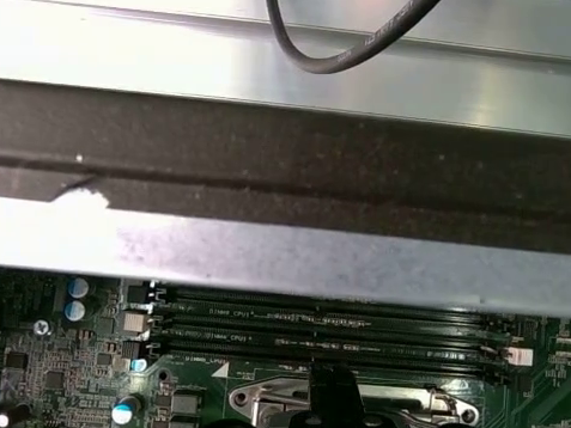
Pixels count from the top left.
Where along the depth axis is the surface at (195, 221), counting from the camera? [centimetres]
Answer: 5 cm
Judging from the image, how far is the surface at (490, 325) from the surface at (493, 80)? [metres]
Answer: 0.13 m
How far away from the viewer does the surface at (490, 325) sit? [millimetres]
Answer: 192 mm
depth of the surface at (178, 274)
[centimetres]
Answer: 5 cm
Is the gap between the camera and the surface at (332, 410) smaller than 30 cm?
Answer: yes
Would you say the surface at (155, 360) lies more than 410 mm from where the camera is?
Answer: no
